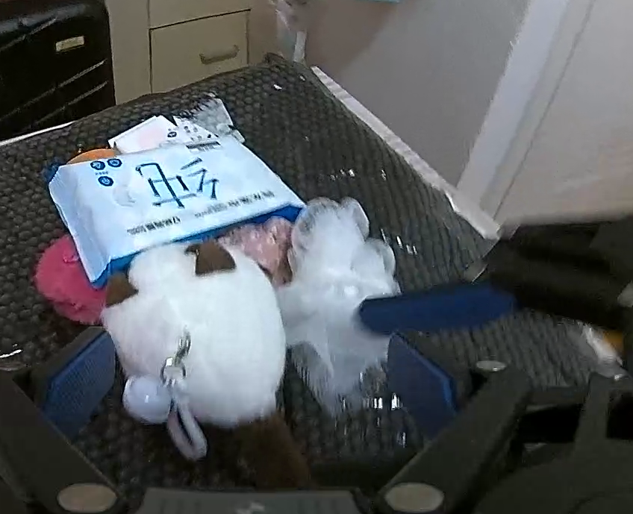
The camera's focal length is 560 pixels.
1. Is the black suitcase at pixel (x=9, y=66) further away from the camera than the dark pink soft ball at pixel (x=63, y=277)? (yes/no)
yes
2. How far is the dark pink soft ball at pixel (x=63, y=277) away from the point at (x=384, y=190), in centimetres? Roughly is fine. Just the number.
21
3. how far away is the blue-white tissue pack at pixel (x=165, y=203) from the camera in this shot
In centimetres, please. Roughly is fine. Just the number.
27
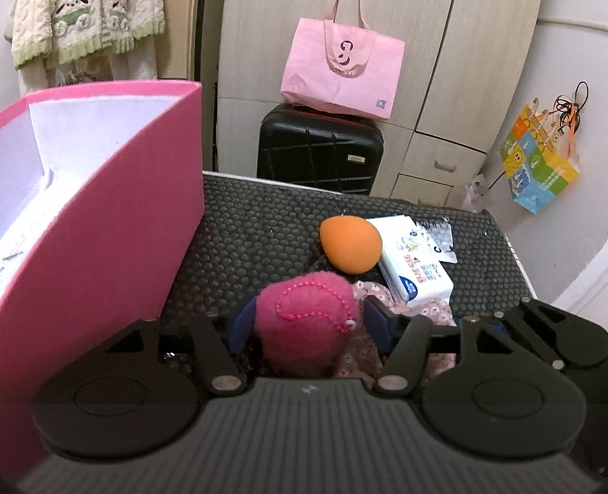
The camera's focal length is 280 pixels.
4. Is the pink tote bag at pixel (x=342, y=72) further away from the camera than the colourful bag at pixel (x=539, y=167)? (yes/no)
yes
5. How far is the open pink box at pixel (x=95, y=212) away from the point at (x=119, y=43), in centimetres? Roughly is fine. Just the number.
95
6. how far away is the black bumpy table at pixel (x=258, y=235) from the camera in this shot
In centimetres, please. Roughly is fine. Just the number.
22
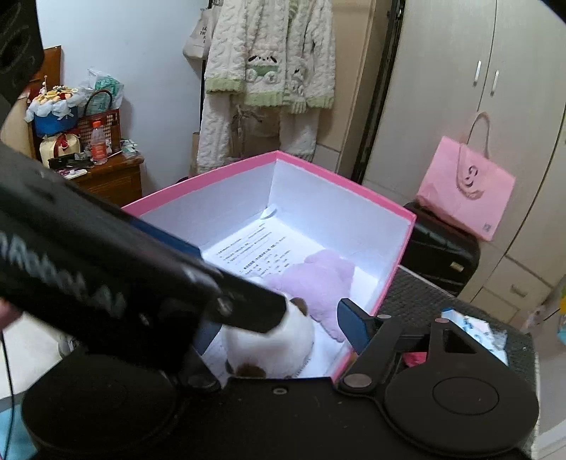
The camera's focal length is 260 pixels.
7. Is the pink paper bag at pixel (x=467, y=198) further away from the camera than the cluttered wooden nightstand at pixel (x=110, y=177)? (yes/no)
no
8. How far is the black case at pixel (x=442, y=255) away from the lilac plush at pixel (x=318, y=276), in centimetres? Roughly is fine. Just the number.
69
9. how far away is the lilac plush at pixel (x=318, y=276) from the camera in this shot
In centimetres, please. Roughly is fine. Just the number.
28
